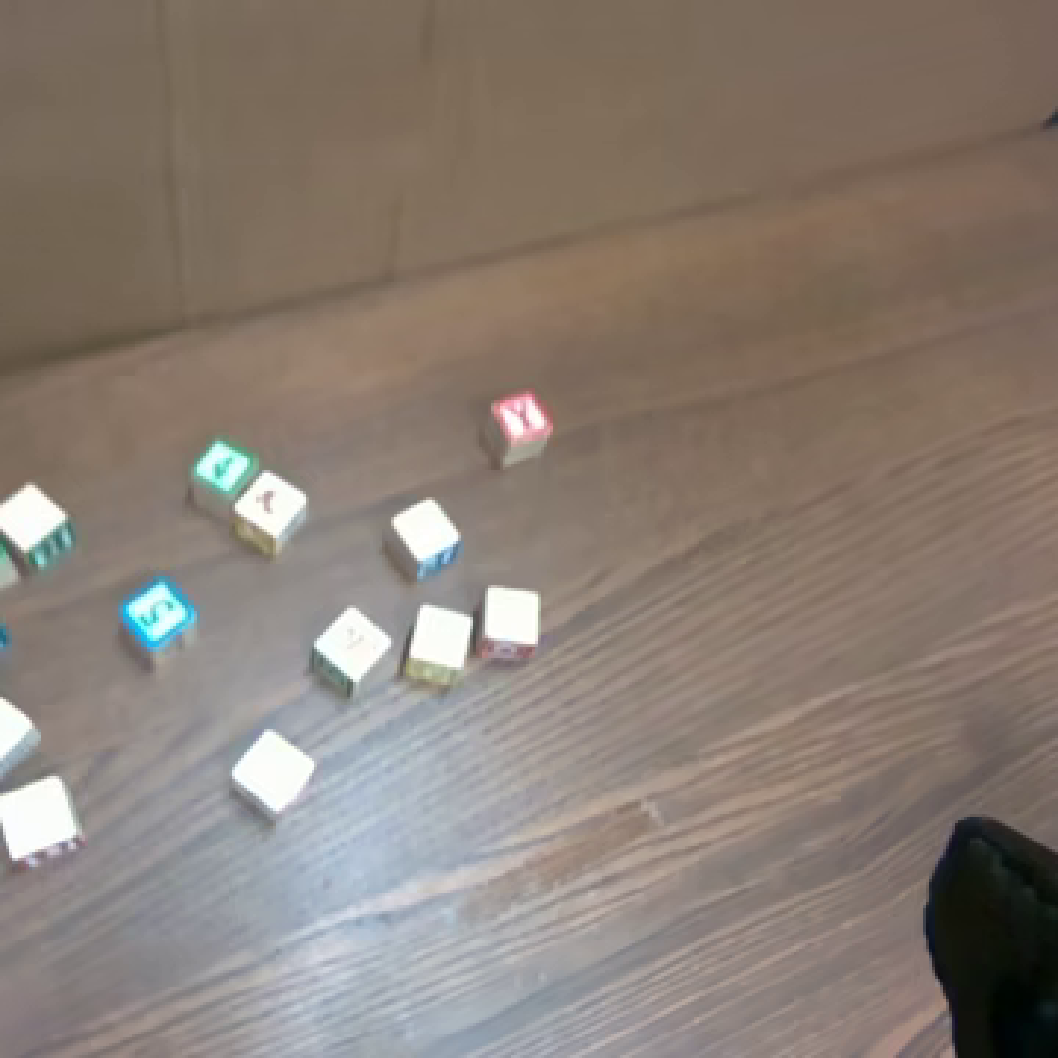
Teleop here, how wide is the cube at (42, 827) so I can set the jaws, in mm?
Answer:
around 32mm
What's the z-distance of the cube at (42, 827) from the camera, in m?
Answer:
around 0.445m
